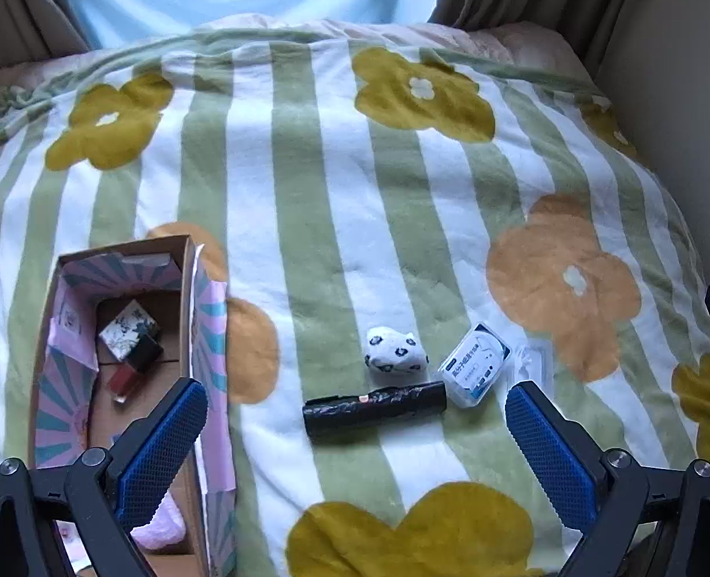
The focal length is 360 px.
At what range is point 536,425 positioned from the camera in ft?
0.28

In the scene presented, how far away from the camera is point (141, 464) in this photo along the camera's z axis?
2.59 inches

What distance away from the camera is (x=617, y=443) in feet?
1.16

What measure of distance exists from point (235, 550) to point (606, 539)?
33.2cm

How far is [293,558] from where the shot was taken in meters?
0.26

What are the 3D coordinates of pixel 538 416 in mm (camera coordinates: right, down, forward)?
(51, 35, 84)

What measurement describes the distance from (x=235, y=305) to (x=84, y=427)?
22.0cm

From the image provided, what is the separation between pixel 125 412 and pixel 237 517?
0.16m

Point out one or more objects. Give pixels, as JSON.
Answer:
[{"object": "open cardboard box", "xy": [188, 332]}, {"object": "patterned cube", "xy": [127, 330]}, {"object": "rolled spotted sock", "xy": [396, 358]}, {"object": "red bottle", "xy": [124, 382]}, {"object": "black roll", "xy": [375, 408]}]

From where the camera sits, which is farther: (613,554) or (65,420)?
(65,420)

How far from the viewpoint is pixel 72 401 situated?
0.25 metres

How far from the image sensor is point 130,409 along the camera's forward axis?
0.29m

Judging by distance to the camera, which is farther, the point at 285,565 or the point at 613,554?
the point at 285,565

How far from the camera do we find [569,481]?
0.213 ft

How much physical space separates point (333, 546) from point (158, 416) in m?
0.28

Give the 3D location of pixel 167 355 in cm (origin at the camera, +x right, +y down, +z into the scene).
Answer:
(-19.6, 6.7, 32.6)

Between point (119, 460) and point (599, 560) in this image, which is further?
point (119, 460)

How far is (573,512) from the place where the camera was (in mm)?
61
